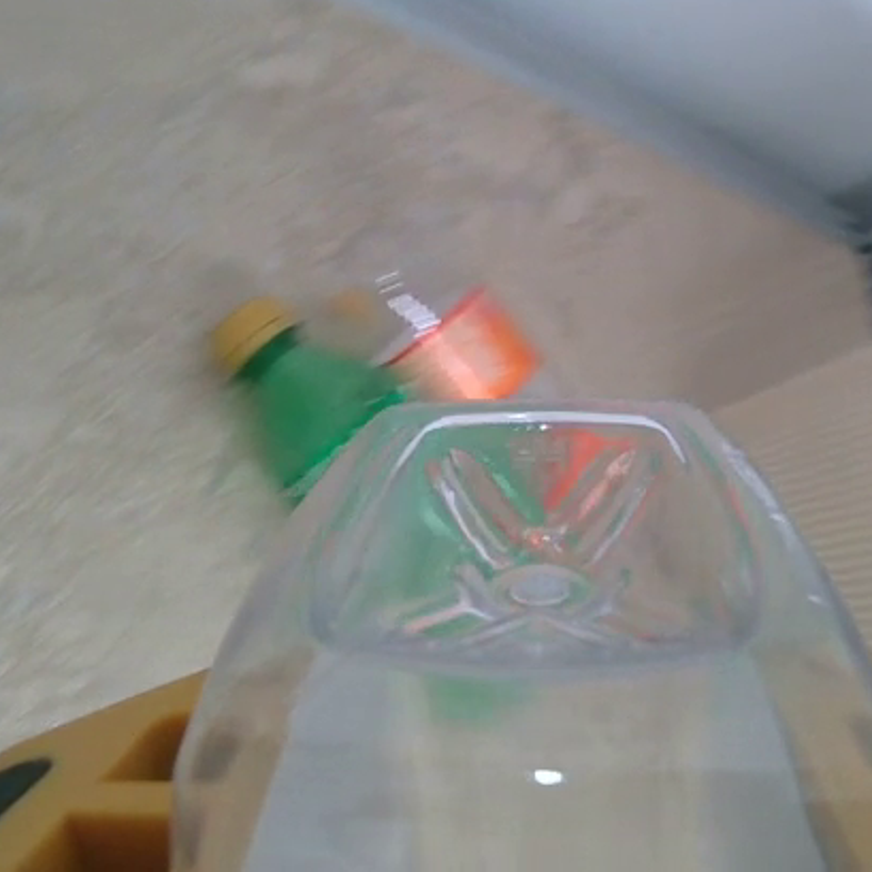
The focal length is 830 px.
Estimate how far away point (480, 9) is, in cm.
55.9
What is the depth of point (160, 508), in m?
0.291
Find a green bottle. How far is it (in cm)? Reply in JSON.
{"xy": [314, 393], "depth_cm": 29.8}
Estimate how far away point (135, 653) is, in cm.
27.2
